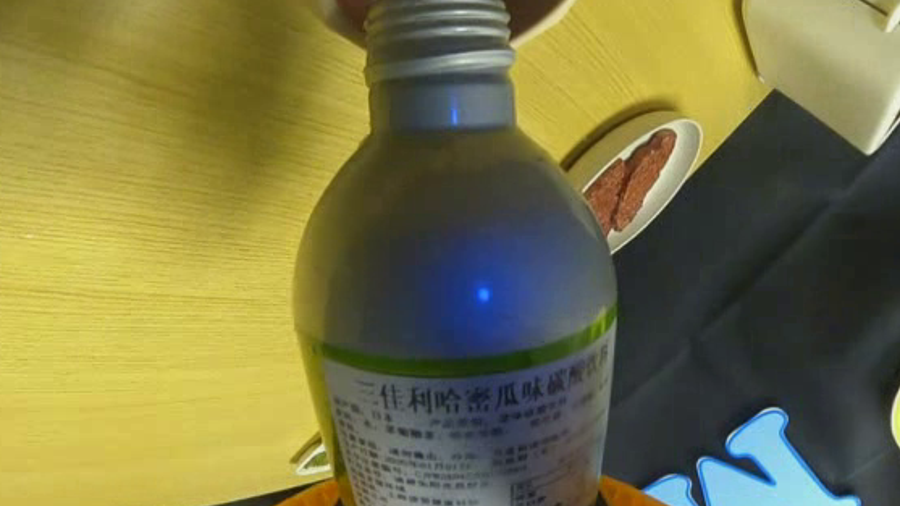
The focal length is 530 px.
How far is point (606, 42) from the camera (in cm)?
32.8
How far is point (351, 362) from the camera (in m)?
0.08
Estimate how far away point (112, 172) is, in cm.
20.0
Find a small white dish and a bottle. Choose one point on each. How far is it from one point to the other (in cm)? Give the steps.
Small white dish: at (656, 120), depth ≈ 41.4 cm
Bottle: at (456, 286), depth ≈ 7.8 cm
Difference across the image ≈ 21.5 cm
Depth difference = 41.4 - 7.8 = 33.6 cm
Total distance = √(difference across the image² + depth difference²) = √(21.5² + 33.6²) = 39.9 cm
